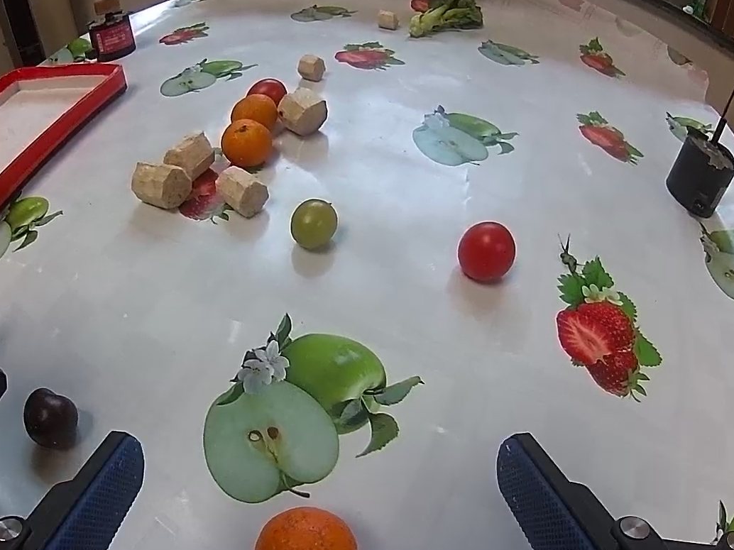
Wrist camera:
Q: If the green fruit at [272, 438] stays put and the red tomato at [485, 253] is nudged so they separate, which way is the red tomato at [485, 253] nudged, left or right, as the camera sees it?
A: Right.
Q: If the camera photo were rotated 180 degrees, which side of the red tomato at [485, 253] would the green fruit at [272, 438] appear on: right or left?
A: Right.
